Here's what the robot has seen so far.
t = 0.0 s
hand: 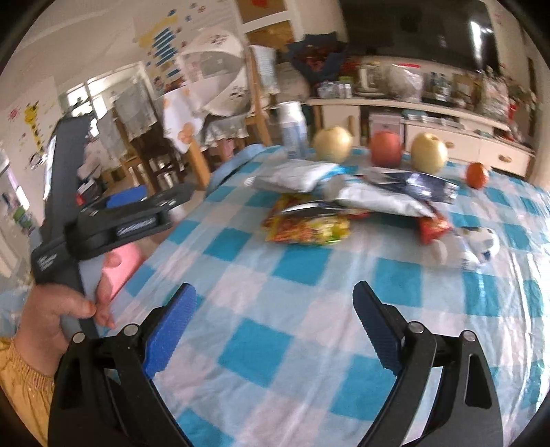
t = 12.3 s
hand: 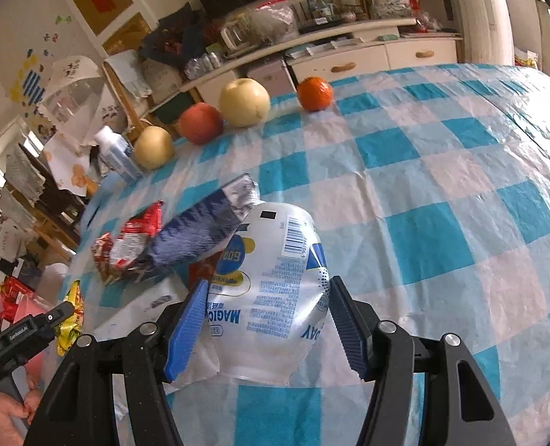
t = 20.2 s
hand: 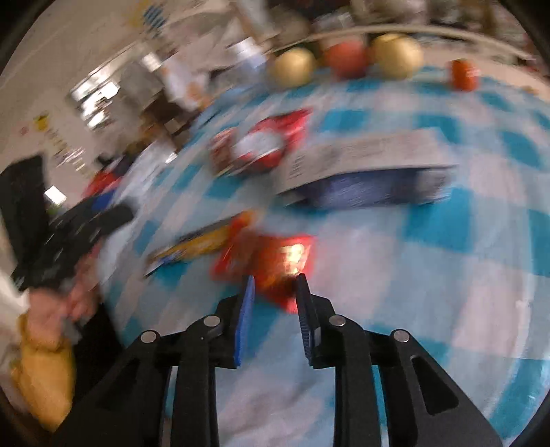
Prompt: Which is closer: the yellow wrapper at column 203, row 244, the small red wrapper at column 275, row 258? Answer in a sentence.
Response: Comparing how far the yellow wrapper at column 203, row 244 and the small red wrapper at column 275, row 258 are from the camera, the nearer is the small red wrapper.

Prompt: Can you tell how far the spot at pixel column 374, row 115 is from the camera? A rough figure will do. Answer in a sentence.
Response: The range from the camera to the spot at pixel column 374, row 115 is 8 inches.

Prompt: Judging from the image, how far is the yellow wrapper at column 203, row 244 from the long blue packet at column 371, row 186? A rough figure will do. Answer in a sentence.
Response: The estimated distance from the long blue packet at column 371, row 186 to the yellow wrapper at column 203, row 244 is 6 inches.

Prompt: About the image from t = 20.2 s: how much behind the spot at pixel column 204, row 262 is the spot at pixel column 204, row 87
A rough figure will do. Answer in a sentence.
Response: The distance from the camera to the spot at pixel column 204, row 87 exceeds that to the spot at pixel column 204, row 262 by 36 inches.

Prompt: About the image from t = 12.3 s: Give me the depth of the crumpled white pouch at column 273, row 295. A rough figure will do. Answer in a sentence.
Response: The photo places the crumpled white pouch at column 273, row 295 at a depth of 4 inches.

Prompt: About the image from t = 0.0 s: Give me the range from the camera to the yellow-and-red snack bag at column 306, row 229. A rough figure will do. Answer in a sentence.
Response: The camera is separated from the yellow-and-red snack bag at column 306, row 229 by 9 inches.

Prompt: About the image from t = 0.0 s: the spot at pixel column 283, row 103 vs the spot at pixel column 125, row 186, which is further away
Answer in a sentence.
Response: Comparing how far the spot at pixel column 283, row 103 and the spot at pixel column 125, row 186 are from the camera, the farther is the spot at pixel column 125, row 186.

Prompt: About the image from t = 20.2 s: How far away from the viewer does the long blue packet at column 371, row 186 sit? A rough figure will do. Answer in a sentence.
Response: The z-distance from the camera to the long blue packet at column 371, row 186 is 5 inches.

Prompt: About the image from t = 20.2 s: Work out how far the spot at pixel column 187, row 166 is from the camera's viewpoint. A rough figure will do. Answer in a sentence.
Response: From where the picture was taken, the spot at pixel column 187, row 166 is about 13 inches away.

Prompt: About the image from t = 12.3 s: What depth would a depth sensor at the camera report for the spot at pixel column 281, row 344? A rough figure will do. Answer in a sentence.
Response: Along the camera's viewing axis, the spot at pixel column 281, row 344 is 4 inches out.

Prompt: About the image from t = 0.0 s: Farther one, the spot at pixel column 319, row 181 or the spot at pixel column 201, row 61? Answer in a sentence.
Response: Of the pair the spot at pixel column 319, row 181 and the spot at pixel column 201, row 61, the one farther out is the spot at pixel column 201, row 61.

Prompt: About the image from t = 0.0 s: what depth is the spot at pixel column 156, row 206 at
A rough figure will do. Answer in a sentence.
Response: Along the camera's viewing axis, the spot at pixel column 156, row 206 is 5 inches out.

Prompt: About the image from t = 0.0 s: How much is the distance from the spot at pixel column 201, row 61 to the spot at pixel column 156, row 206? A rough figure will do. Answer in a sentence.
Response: The segment joining the spot at pixel column 201, row 61 and the spot at pixel column 156, row 206 has a length of 53 inches.

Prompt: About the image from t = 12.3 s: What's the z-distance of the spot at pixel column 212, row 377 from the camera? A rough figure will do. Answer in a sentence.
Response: The camera is separated from the spot at pixel column 212, row 377 by 5 inches.

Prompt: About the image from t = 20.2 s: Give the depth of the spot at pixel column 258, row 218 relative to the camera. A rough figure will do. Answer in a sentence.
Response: The spot at pixel column 258, row 218 is at a depth of 8 inches.

